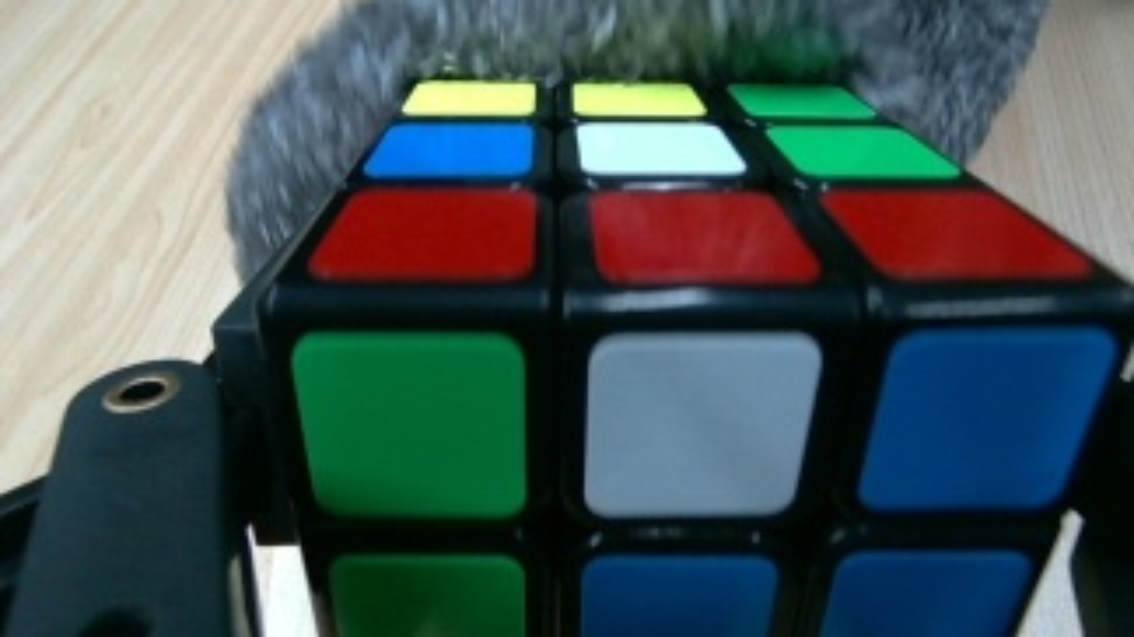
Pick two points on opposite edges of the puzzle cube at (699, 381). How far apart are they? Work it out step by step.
Physical size ≈ 6.7 cm
Opposite edges: (285, 381), (1107, 381)
Size in the image = 1107 - 285 = 822 px
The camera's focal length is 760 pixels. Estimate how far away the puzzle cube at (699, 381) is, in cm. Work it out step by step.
Distance from the camera = focal length * physical size / size in the image = 760 * 6.7 / 822 = 6.2 cm
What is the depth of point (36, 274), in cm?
28.3
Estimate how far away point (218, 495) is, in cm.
6.0
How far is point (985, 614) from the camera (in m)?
0.07
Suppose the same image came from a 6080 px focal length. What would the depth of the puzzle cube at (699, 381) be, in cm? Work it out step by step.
Distance from the camera = focal length * physical size / size in the image = 6080 * 6.7 / 822 = 49.6 cm
